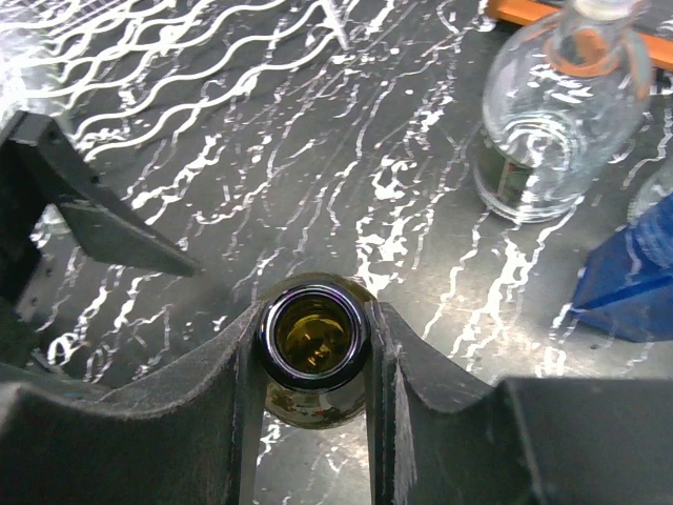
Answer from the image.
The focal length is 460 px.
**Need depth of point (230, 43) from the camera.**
about 49.6 cm

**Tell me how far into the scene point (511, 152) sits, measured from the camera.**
about 28.2 cm

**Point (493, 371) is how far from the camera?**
about 36.4 cm

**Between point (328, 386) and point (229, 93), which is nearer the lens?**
point (328, 386)

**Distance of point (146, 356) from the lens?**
about 43.6 cm

